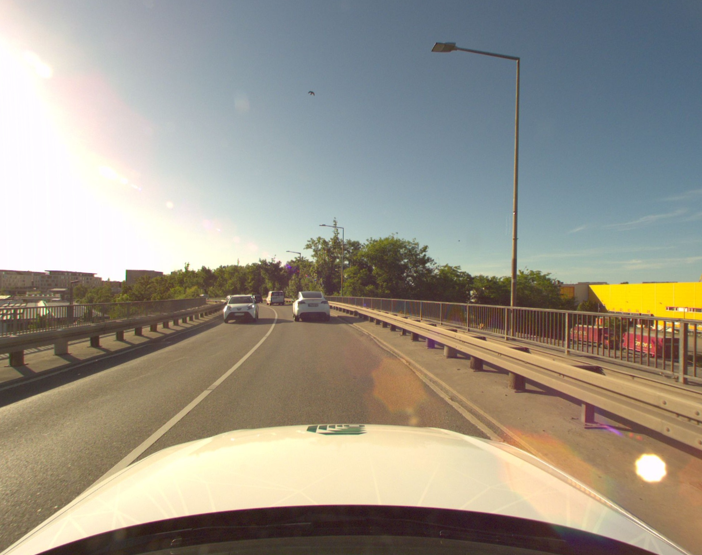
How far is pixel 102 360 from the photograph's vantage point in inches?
316

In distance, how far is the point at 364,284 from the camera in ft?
148

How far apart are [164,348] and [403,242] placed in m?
34.2

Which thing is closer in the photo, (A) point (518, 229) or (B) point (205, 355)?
(B) point (205, 355)

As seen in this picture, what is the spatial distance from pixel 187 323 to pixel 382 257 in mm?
27158

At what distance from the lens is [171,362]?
7801 mm

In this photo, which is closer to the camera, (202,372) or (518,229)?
(202,372)

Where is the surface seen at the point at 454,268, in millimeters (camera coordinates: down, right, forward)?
(-1255, 15593, 54607)

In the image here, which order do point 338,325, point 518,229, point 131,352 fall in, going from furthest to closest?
1. point 338,325
2. point 518,229
3. point 131,352

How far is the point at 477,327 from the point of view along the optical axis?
12.4 metres

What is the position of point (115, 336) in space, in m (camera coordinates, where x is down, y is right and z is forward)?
(1.89, -7.66, 11.06)

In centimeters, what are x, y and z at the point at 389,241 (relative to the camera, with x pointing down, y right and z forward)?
(-395, 423, 4025)

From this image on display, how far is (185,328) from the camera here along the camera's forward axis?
608 inches

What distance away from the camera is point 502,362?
5.00 meters

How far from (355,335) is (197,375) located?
6958 millimetres

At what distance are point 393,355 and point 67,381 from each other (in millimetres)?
6524

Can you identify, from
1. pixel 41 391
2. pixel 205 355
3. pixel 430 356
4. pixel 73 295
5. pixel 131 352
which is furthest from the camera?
pixel 73 295

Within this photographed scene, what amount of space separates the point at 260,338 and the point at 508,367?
8.77m

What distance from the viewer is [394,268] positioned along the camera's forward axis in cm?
3864

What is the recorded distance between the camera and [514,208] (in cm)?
1102

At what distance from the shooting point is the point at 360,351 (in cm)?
919

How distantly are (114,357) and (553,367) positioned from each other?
9.49m

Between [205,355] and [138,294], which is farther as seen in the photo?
[138,294]
